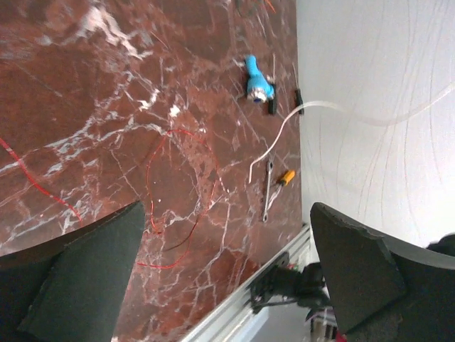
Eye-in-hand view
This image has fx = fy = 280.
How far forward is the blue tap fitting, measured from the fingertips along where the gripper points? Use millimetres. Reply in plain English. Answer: Only counting the approach direction, the blue tap fitting is forward of the fingertip plane by 373 mm.
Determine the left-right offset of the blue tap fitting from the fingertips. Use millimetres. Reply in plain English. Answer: To line the gripper up with the blue tap fitting, it needs to move 66 mm right.
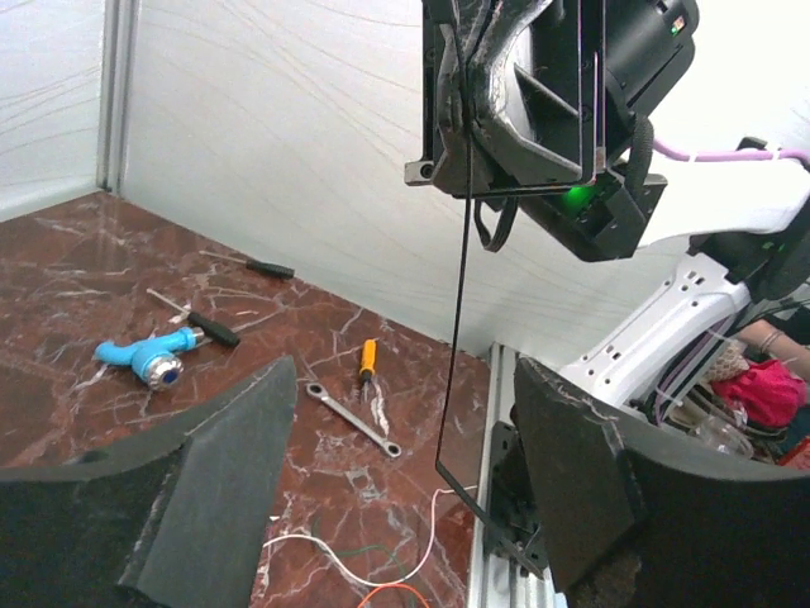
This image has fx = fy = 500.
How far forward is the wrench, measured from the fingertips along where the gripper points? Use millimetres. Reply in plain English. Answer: Only counting the approach direction, the wrench is forward of the fingertip plane by 157 mm.
